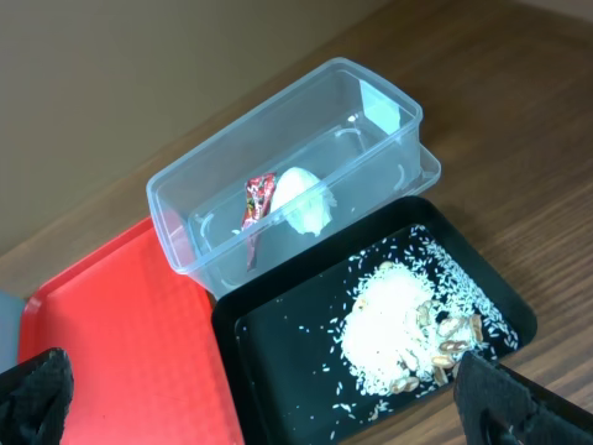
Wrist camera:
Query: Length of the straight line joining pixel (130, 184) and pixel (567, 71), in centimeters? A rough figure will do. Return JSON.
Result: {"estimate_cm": 68}
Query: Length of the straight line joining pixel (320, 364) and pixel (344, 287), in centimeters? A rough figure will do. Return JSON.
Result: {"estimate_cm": 9}
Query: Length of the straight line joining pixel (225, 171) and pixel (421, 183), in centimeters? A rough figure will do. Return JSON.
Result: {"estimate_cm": 26}
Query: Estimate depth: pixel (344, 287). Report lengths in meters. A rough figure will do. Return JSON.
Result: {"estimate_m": 0.45}
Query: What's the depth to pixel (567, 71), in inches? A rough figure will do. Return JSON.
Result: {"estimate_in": 21}
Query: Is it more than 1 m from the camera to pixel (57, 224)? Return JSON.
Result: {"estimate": false}
